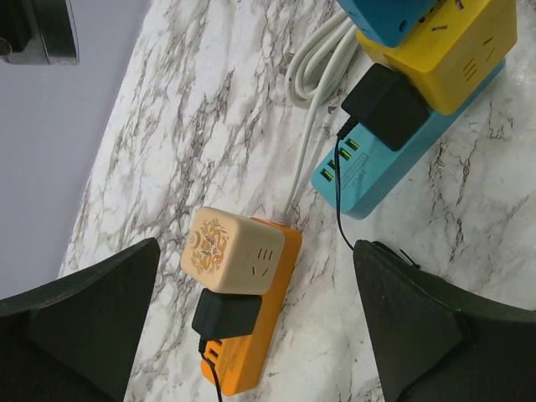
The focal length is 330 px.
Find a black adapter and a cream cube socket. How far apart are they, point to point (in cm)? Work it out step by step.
Black adapter: pixel (383, 102), depth ~ 19.7 cm
Cream cube socket: pixel (231, 255), depth ~ 23.6 cm
Gap across the image ~ 13.7 cm
Depth gap = 23.6 - 19.7 = 3.9 cm
Total distance = sqrt(gap across the image**2 + depth gap**2) = sqrt(13.7**2 + 3.9**2) = 14.2 cm
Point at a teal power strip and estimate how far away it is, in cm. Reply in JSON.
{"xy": [373, 167], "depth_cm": 24.3}
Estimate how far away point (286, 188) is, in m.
0.330
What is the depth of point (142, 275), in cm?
13.0
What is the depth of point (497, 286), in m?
0.208
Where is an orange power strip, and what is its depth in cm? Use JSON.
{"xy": [239, 358], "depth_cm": 28.8}
